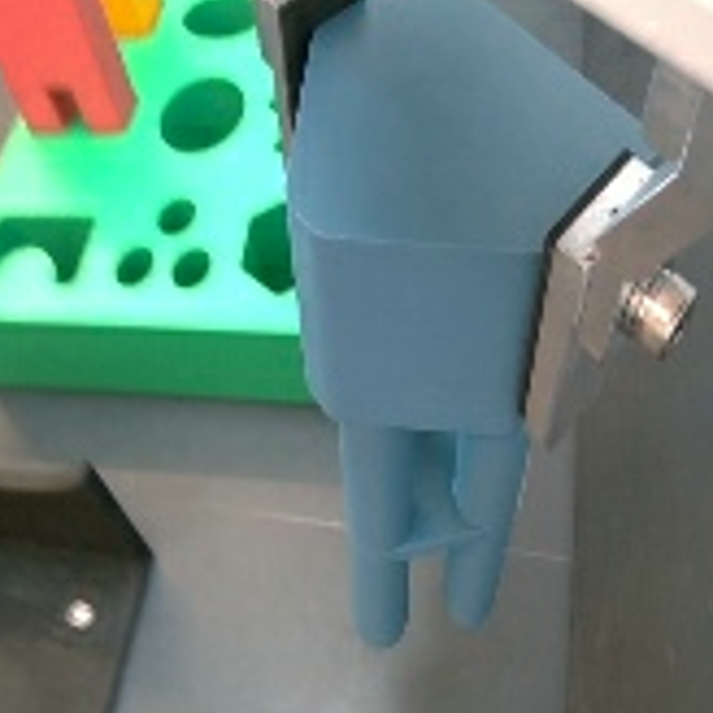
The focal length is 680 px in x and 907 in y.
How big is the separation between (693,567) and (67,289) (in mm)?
317

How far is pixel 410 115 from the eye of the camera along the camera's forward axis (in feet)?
0.443

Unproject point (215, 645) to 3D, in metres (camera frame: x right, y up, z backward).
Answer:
(-0.067, -0.103, -0.322)

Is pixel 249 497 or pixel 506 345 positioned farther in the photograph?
pixel 249 497

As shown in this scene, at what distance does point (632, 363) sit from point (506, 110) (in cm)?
22.1

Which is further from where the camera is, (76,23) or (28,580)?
(76,23)

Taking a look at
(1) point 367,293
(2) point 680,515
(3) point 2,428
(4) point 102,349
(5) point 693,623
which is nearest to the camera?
(1) point 367,293

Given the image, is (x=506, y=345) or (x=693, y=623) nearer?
(x=506, y=345)

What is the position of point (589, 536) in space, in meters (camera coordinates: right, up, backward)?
(0.108, -0.063, -0.306)

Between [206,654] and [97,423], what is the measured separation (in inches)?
4.95

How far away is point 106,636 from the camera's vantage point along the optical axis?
0.324 metres

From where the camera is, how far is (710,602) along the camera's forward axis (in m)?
0.242

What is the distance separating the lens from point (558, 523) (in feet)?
1.072

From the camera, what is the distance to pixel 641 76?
15.65 inches

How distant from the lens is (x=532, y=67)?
14.0 cm

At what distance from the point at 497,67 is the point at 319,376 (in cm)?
6.1

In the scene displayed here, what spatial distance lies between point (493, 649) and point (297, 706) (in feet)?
0.300

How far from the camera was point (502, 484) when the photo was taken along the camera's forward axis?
0.187 metres

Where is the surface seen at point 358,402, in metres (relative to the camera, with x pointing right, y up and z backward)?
(0.001, -0.008, -0.147)

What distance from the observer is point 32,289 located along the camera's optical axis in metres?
0.370

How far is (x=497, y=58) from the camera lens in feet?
0.468

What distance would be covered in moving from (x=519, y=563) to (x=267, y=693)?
0.127m

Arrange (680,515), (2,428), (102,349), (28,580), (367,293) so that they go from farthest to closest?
(2,428)
(102,349)
(28,580)
(680,515)
(367,293)
